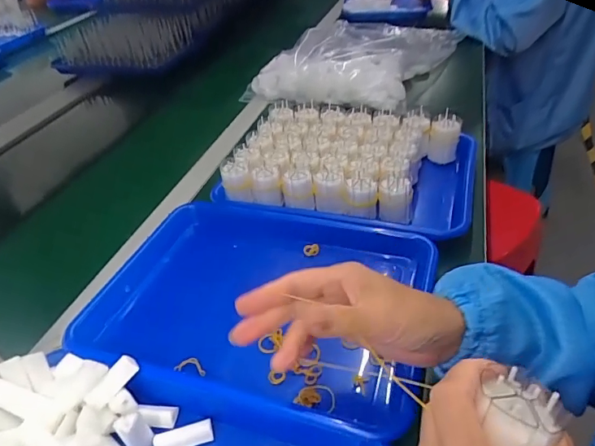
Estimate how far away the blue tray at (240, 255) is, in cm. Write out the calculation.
Edge pixels: (69, 324), (415, 411)
True size ≈ 39.4 cm
Apparent size = √((415 − 69)² + (411 − 324)²) = 357 px
Focal length ≈ 460 px
Distance = focal length × true size ÷ apparent size = 460 × 39.4 ÷ 357 = 50.8 cm
